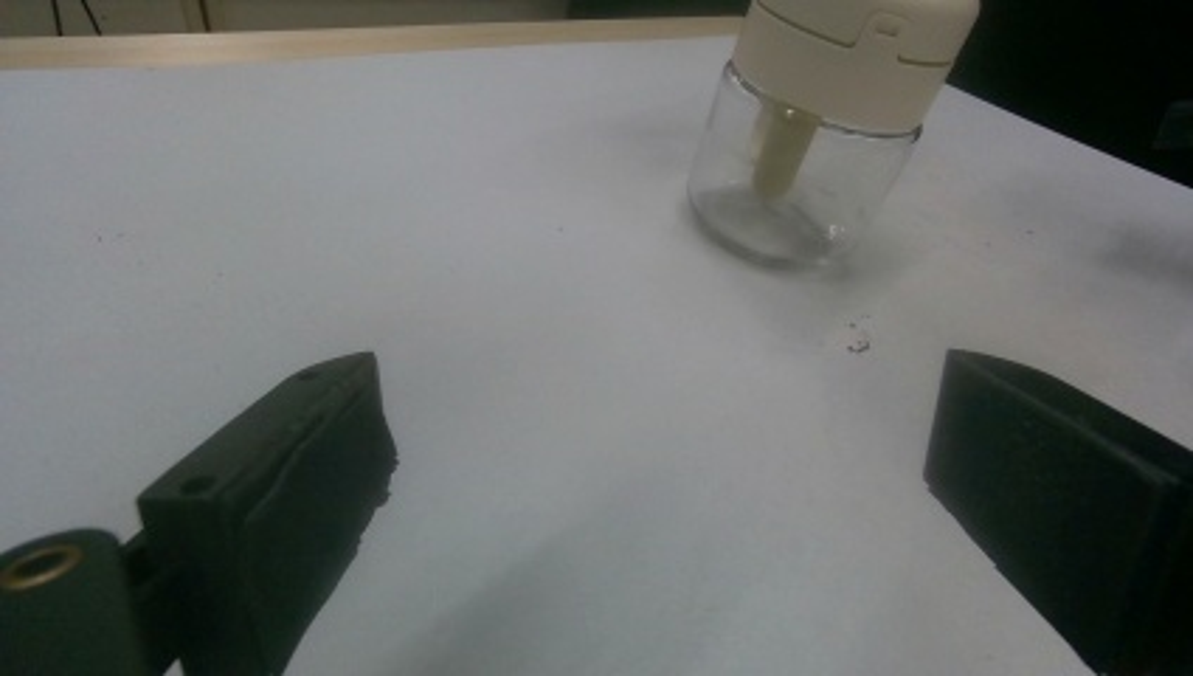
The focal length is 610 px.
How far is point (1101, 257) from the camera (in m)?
0.353
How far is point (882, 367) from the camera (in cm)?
23.9
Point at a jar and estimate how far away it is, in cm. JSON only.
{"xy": [808, 156], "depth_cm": 23.6}
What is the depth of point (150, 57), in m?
0.329
